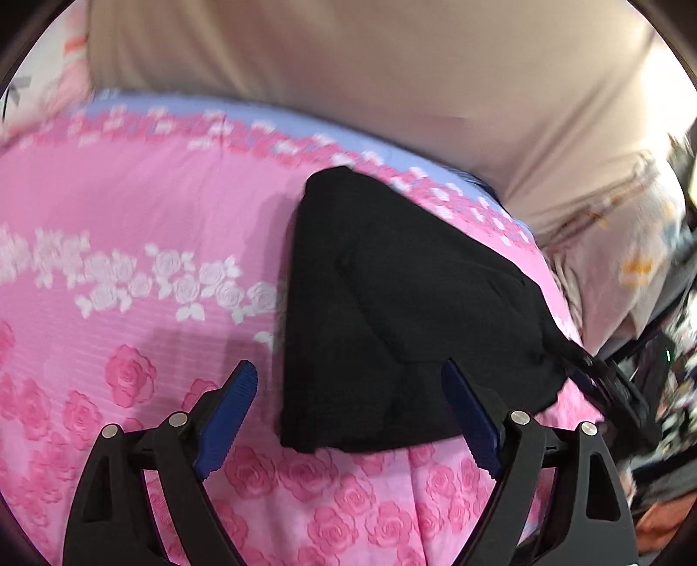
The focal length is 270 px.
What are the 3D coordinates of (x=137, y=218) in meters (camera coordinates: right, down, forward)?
(-0.185, -0.064, 0.171)

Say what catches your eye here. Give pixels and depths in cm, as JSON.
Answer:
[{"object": "folded black pants", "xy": [401, 314], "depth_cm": 19.4}, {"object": "bed", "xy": [131, 270], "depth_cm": 14.7}]

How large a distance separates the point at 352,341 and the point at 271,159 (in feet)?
0.845

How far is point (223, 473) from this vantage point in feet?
0.364

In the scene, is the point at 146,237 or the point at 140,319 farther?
the point at 146,237

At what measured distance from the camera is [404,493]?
0.145 meters

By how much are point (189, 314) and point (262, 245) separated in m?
0.088

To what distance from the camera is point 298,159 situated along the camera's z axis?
0.324 meters

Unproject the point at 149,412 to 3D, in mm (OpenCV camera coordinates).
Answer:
(-113, 68, 107)

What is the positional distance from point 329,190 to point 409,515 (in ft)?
0.902

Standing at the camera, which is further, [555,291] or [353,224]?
[555,291]

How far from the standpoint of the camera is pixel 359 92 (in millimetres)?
357

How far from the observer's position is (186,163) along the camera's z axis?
231 mm

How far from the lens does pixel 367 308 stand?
0.615 feet

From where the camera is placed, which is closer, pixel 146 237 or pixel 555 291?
pixel 146 237

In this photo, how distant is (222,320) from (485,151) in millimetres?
593

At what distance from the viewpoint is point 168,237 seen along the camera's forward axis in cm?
17.7

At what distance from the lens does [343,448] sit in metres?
0.142
